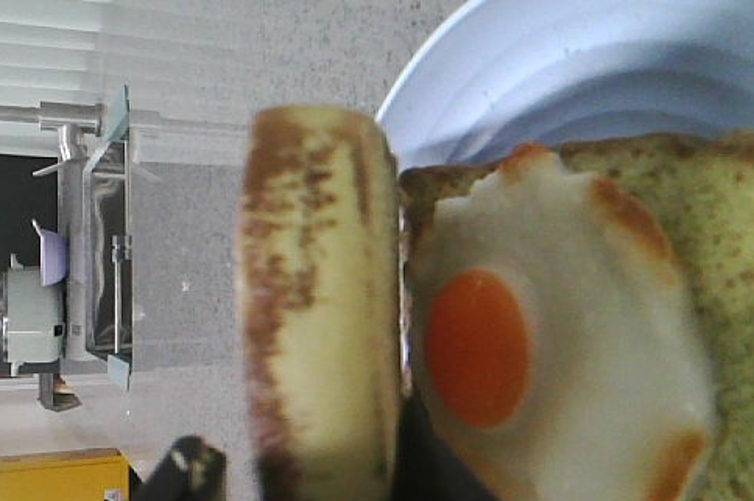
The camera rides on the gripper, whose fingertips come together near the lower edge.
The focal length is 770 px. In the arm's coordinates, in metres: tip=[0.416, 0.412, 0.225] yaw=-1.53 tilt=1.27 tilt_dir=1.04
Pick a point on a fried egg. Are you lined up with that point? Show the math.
Fried egg: at (558, 378)
Going straight down, the gripper lands at: (666, 474)
Error right in the picture ≈ -0.023 m
Error up in the picture ≈ 0.018 m
Picture right, in the arm's axes = (cos(yaw), sin(yaw)) = (cos(-1.53), sin(-1.53)) = (0.041, -0.999)
Picture up, in the arm's axes = (-sin(yaw), cos(yaw)) = (0.999, 0.041)
Move = error right × picture right + error up × picture up = -0.023 × (0.041, -0.999) + 0.018 × (0.999, 0.041) = (0.017, 0.024) m
New position = tip + move = (0.416, 0.412) + (0.017, 0.024) = (0.433, 0.436) m
Length of the move = √(0.017² + 0.024²) = 0.029 m
Lined up (within 0.02 m)? 0.029 ≥ 0.02, so no
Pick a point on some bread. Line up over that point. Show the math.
Bread: at (320, 378)
Going straight down, the gripper lands at: (666, 474)
Error right in the picture ≈ 0.018 m (measured in the arm's xy plane; from this camera angle, the point appears left of the landing spot)
Error up in the picture ≈ 0.015 m
Picture right, in the arm's axes = (cos(yaw), sin(yaw)) = (cos(-1.53), sin(-1.53)) = (0.041, -0.999)
Picture up, in the arm's axes = (-sin(yaw), cos(yaw)) = (0.999, 0.041)
Move = error right × picture right + error up × picture up = 0.018 × (0.041, -0.999) + 0.015 × (0.999, 0.041) = (0.016, -0.017) m
New position = tip + move = (0.416, 0.412) + (0.016, -0.017) = (0.432, 0.395) m
Length of the move = √(0.016² + (-0.017)²) = 0.023 m
Lined up to begin with (within 0.02 m)? 0.023 ≥ 0.02, so no
